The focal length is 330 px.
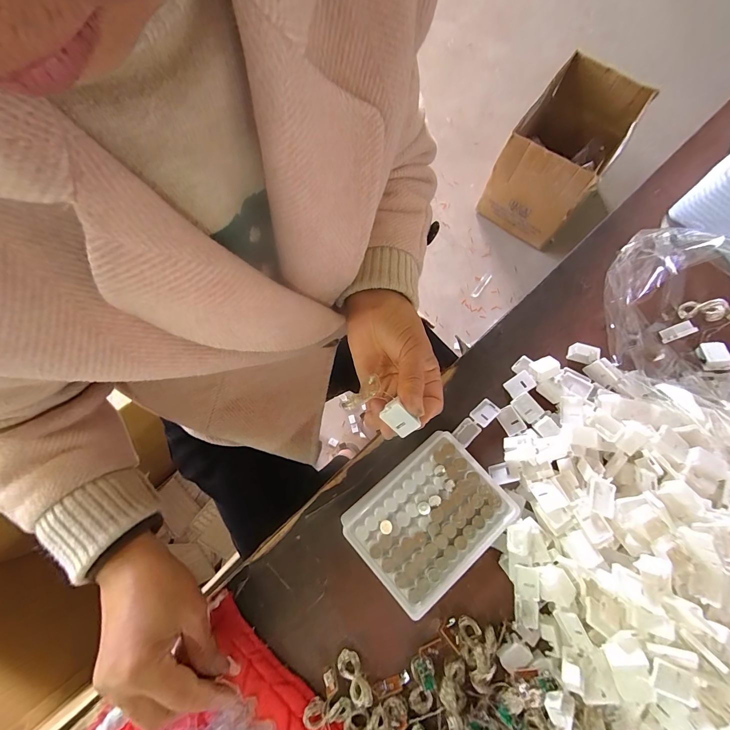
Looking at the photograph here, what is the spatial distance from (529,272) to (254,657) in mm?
1228

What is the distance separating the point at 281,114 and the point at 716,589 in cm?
41.9

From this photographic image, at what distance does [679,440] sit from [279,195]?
376mm

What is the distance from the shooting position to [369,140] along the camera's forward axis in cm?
22.8

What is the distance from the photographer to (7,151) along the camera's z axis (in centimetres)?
12.1

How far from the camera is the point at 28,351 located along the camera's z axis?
0.565 ft

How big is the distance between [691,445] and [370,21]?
0.40 metres

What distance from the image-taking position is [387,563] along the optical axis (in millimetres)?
287

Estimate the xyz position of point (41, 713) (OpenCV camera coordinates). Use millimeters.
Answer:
(-516, 555, 530)

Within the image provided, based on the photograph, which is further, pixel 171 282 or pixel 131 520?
pixel 131 520

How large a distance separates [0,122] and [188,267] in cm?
7.5

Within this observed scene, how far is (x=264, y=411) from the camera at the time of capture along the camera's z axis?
15.93 inches

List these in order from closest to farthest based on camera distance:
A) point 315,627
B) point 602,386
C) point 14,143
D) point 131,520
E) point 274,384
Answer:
point 14,143 < point 131,520 < point 315,627 < point 602,386 < point 274,384

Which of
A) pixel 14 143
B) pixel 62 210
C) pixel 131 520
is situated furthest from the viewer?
pixel 131 520

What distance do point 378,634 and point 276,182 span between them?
0.37m

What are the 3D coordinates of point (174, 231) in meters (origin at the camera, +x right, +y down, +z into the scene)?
(-0.095, -0.067, 0.167)

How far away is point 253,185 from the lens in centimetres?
21.6

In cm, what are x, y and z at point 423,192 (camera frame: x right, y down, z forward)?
(6.1, -18.2, 35.0)

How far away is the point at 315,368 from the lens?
1.359 feet

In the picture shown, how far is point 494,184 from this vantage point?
1037 millimetres

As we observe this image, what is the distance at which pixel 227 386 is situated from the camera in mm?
396

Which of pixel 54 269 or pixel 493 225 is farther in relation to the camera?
pixel 493 225
